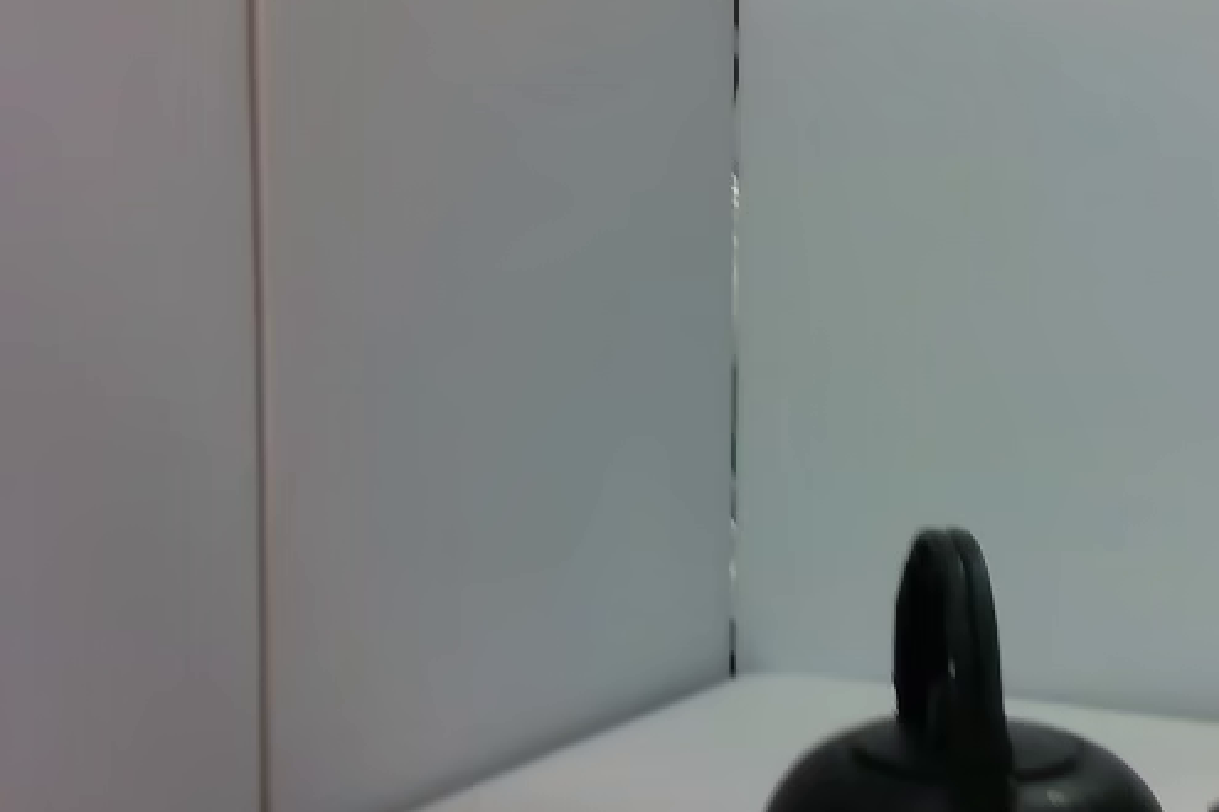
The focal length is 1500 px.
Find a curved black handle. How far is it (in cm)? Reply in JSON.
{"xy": [944, 640], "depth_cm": 43.9}
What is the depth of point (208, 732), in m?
0.592
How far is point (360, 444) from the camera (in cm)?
66.0
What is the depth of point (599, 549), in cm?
83.5
